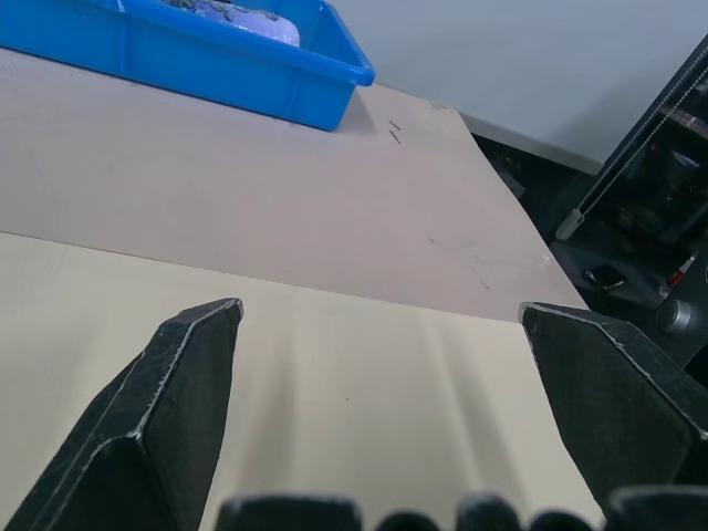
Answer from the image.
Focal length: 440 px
- the surface at <137, 99> depth estimate: 31.2 cm
- camera-to-surface at <299, 69> distance: 34.1 cm
- nearer to lens (the surface at <110, 71> / the surface at <215, 393>): the surface at <215, 393>
- distance camera to the surface at <106, 55>: 30.7 cm
- distance from camera to the surface at <30, 35>: 28.9 cm
- range to the surface at <401, 361>: 20.0 cm
- Euclidean distance the surface at <401, 361> to the surface at <137, 99>: 26.5 cm
- Euclidean the surface at <110, 71>–the surface at <106, 55>: 1.2 cm
